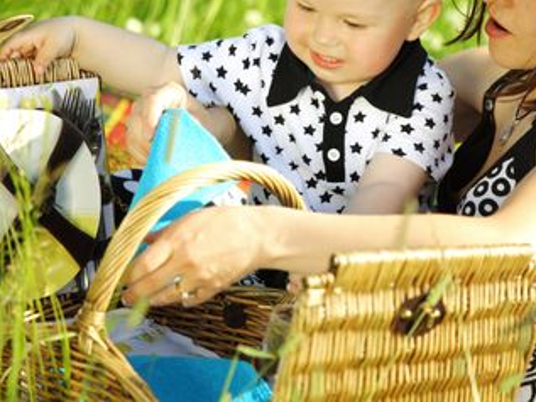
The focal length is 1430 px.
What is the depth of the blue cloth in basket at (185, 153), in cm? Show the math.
Endpoints: (166, 109), (165, 227)
True size ≈ 19.0 cm
Size in the image = √((166 − 165)² + (227 − 109)²) = 118 px
Depth = focal length × true size / size in the image = 1430 × 19.0 / 118 = 230.3 cm
